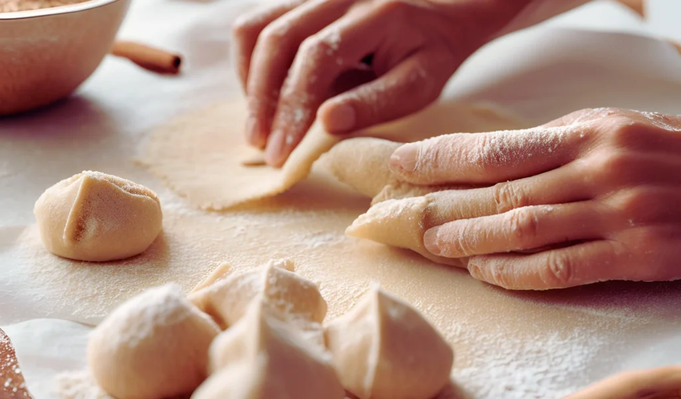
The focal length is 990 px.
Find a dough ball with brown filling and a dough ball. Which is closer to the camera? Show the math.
Dough ball with brown filling: pixel (97, 217), depth ~ 40.0 cm
Dough ball: pixel (271, 289), depth ~ 34.5 cm
Comparison: 34.5 < 40.0
Closer to the camera: dough ball
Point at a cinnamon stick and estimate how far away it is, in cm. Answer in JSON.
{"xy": [148, 56], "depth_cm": 59.6}
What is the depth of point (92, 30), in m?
0.497
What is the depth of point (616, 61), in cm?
55.6
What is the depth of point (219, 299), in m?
0.351
